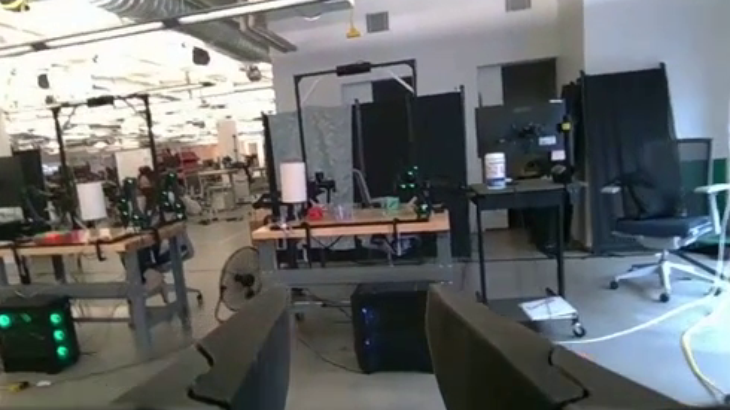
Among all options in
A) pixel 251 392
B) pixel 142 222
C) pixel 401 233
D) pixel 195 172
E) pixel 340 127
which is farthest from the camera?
pixel 195 172

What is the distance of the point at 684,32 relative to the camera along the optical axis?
429.6 cm

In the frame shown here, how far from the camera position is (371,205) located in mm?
3542

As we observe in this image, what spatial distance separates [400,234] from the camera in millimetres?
2937

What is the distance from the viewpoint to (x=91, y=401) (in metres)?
2.562

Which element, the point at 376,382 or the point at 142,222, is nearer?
the point at 376,382

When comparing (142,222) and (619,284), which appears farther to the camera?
(619,284)

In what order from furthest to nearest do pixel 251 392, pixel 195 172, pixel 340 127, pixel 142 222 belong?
pixel 195 172
pixel 340 127
pixel 142 222
pixel 251 392

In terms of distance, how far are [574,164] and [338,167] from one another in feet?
5.248

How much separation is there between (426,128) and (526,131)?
137.9cm

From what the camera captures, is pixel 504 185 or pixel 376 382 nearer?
pixel 376 382

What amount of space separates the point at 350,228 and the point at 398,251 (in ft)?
1.423

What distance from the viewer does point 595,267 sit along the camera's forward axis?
14.423ft

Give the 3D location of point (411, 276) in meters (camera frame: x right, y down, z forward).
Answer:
(0.274, 0.430, 2.938)

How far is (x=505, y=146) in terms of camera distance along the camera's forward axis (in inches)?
121.13

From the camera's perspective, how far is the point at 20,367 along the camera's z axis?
2974 mm

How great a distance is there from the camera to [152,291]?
3.430 metres

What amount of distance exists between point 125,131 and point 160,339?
5.383 feet

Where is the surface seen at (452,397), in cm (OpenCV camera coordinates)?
(1.6, 3.6, 9.2)

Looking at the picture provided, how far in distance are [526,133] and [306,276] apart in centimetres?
163.2

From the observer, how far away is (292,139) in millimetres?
3567

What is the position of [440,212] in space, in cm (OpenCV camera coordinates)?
(46.7, 5.0, 313.5)

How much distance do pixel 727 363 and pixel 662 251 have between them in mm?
1372
